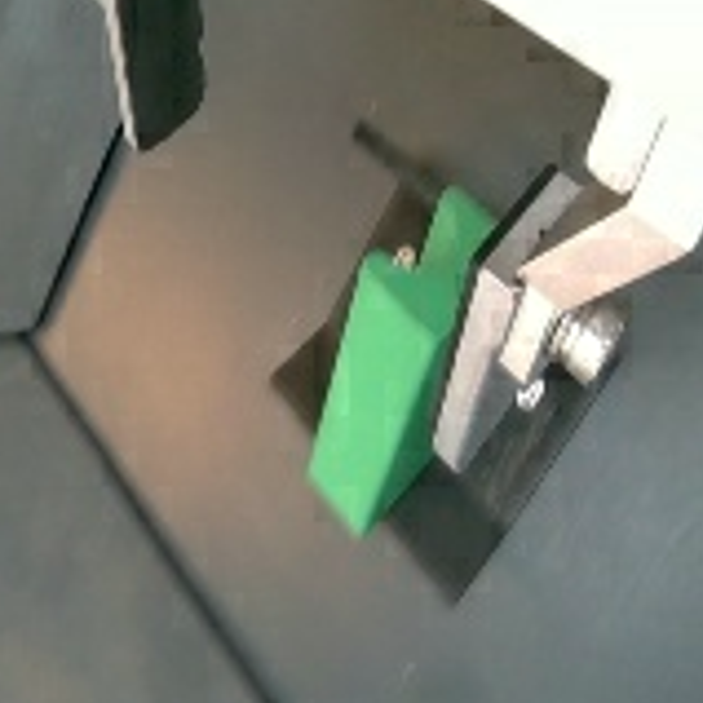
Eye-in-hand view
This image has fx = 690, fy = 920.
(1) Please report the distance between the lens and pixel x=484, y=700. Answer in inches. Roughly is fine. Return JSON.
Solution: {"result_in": 13}
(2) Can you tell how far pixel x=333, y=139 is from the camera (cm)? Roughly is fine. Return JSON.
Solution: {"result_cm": 37}
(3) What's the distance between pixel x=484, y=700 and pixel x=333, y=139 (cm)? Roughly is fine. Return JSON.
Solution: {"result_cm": 23}
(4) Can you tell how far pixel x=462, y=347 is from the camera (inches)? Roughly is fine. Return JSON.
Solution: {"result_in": 5}
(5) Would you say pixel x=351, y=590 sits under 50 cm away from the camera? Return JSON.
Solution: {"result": true}
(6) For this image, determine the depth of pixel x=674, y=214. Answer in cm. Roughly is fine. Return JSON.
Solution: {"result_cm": 10}
